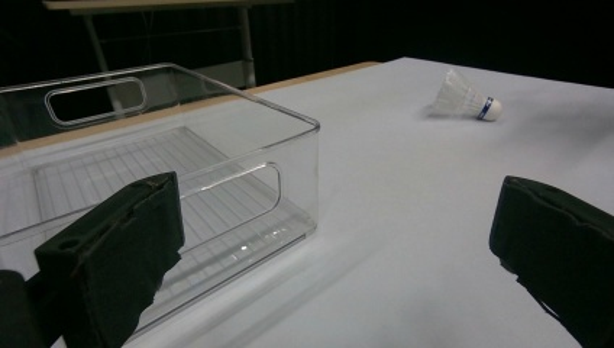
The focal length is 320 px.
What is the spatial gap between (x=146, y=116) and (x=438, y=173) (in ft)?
1.063

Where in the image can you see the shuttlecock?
(465, 100)

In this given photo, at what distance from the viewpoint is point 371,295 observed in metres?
0.175

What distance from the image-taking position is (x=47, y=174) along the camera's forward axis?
0.970 ft

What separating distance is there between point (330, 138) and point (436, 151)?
11.1 cm

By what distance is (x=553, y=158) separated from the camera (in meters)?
0.305

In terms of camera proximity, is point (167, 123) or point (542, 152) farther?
point (167, 123)

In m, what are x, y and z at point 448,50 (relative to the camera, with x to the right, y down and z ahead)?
(0.495, -0.437, 1.099)

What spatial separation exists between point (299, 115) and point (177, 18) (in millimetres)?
1822

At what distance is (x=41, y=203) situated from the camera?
25.8 cm

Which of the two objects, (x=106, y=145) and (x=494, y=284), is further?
(x=106, y=145)

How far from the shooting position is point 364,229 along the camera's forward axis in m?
0.221

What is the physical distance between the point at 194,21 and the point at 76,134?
164.0 cm

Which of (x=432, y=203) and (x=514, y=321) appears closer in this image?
(x=514, y=321)

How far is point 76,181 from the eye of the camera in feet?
0.934

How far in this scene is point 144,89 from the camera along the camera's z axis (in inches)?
13.61

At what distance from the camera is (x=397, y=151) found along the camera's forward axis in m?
0.321

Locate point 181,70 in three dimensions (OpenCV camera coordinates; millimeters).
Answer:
(-130, -108, 325)

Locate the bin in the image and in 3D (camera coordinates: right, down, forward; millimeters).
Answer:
[226,197], at (-65, 19, 254)
